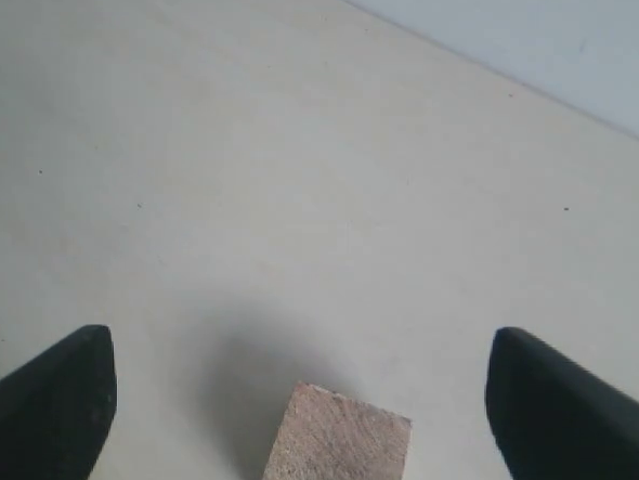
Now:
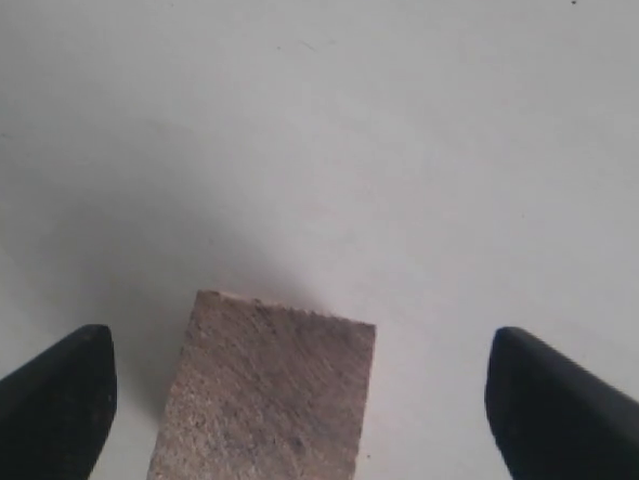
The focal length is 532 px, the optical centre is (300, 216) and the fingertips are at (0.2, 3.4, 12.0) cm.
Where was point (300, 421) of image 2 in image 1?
[358, 479]
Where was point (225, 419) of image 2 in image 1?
[308, 471]
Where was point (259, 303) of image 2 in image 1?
[335, 395]
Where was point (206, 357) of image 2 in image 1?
[298, 426]
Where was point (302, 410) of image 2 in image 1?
[359, 471]
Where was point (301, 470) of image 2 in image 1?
out of view
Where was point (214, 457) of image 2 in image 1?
out of view
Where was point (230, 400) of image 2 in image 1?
[311, 458]
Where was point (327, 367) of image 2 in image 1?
[378, 444]
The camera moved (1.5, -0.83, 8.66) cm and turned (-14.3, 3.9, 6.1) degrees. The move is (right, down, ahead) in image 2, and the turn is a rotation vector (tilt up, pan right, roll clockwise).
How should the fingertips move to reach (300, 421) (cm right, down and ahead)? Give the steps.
Same point in image 1: (358, 479)
Lens distortion: small
With the camera's turn undone = (358, 479) rotated by (14.3, -3.9, -6.1) degrees = (337, 323)
Disparity in y = 323 - 421 = -98 px
Pixels from centre = 323 - 216 = 107 px
Depth = (focal length · move down - pixels from centre · move ahead) / disparity = (532 · (-0.83) - 107 · 8.66) / (-98) = (-441.56 - 926.62) / (-98) = -1368.18 / (-98) = 14.0 cm
Right of the camera = (x - centre x) · depth / focal length = (300 - 300) · 14.0 / 532 = 0.0 cm
Down from the camera = (y - centre y) · depth / focal length = (421 - 216) · 14.0 / 532 = 5.4 cm
From the fingertips = (right, down, depth) - fingertips = (0.0, 5.4, 14.0) - (0.2, 3.4, 12.0) = (-0.2, 2.0, 2.0) cm
Between the fingers? no
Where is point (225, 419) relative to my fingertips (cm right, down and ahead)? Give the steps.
Same point in image 1: (308, 471)
Lens distortion: small
With the camera's turn undone = (308, 471) rotated by (14.3, -3.9, -6.1) degrees = (291, 322)
Disparity in y = 322 - 419 = -97 px
Pixels from centre = 322 - 216 = 106 px
Depth = (focal length · move down - pixels from centre · move ahead) / disparity = (532 · (-0.83) - 106 · 8.66) / (-97) = (-441.56 - 917.96) / (-97) = -1359.52 / (-97) = 14.0 cm
Right of the camera = (x - centre x) · depth / focal length = (225 - 300) · 14.0 / 532 = -2.0 cm
Down from the camera = (y - centre y) · depth / focal length = (419 - 216) · 14.0 / 532 = 5.3 cm
From the fingertips = (right, down, depth) - fingertips = (-2.0, 5.3, 14.0) - (0.2, 3.4, 12.0) = (-2.2, 1.9, 2.0) cm
Between the fingers? no
